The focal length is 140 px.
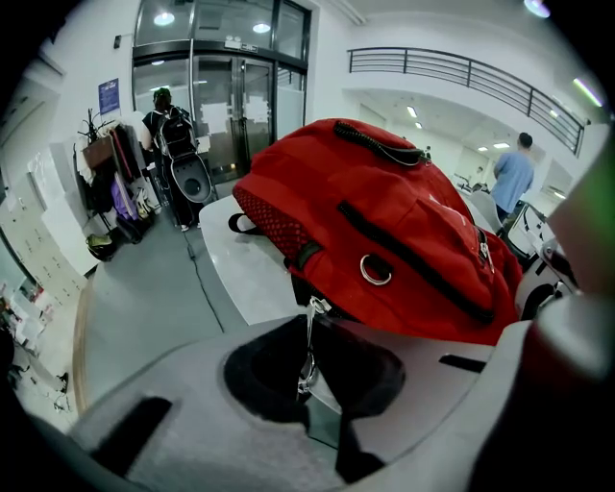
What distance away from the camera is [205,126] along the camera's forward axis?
174.5 centimetres

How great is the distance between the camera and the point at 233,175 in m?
2.651

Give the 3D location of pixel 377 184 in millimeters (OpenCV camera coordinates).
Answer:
(58, -51, 110)

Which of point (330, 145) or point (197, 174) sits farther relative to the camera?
point (197, 174)

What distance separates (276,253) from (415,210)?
14.5 centimetres

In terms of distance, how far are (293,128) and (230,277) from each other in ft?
13.442

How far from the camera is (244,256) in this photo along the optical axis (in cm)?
16.0

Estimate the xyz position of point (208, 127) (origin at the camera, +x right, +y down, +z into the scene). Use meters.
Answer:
(-1.725, -2.049, 1.791)

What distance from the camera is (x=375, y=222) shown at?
11.2 cm

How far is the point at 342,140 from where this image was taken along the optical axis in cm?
10.8

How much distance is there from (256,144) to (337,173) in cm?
344.1

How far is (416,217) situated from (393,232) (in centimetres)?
2.5

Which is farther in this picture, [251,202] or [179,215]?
[179,215]

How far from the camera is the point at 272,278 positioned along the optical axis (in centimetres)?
14.1

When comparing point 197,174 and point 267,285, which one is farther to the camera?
point 197,174

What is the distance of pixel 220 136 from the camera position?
2.047 m

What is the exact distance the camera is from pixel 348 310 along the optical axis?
9.9 centimetres
